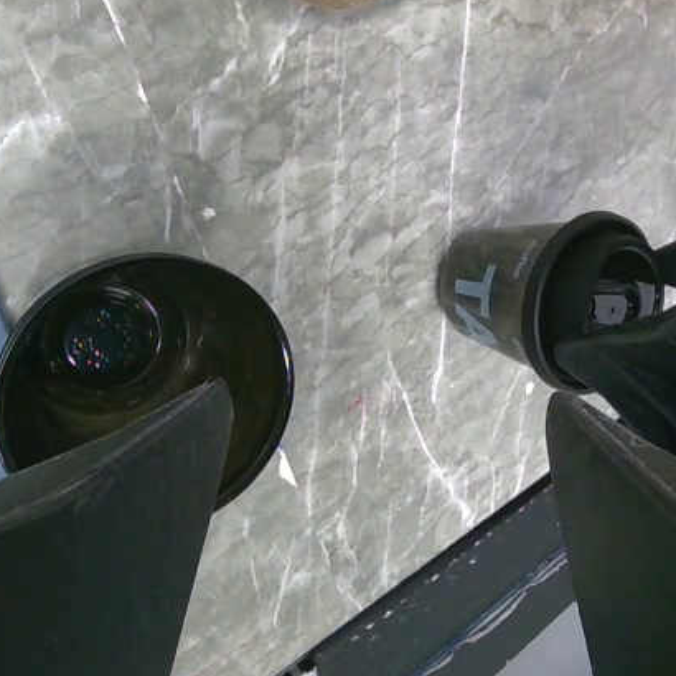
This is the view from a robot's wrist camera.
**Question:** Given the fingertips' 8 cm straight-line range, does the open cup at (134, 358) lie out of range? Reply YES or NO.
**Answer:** YES.

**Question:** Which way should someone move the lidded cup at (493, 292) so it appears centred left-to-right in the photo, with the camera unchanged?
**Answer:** left

